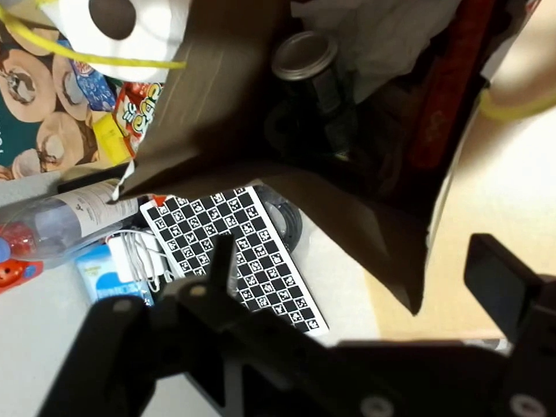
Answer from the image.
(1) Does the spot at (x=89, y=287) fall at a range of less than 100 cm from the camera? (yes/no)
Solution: Yes
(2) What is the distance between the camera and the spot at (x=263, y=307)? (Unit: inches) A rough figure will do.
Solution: Approximately 26 in
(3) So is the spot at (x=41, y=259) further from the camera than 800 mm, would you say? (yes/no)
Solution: No
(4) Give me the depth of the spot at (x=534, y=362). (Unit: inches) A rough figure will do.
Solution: Approximately 3 in
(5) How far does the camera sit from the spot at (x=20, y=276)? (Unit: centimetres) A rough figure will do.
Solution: Approximately 58 cm
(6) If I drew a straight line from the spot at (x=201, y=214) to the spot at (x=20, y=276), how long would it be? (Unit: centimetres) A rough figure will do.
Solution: Approximately 26 cm
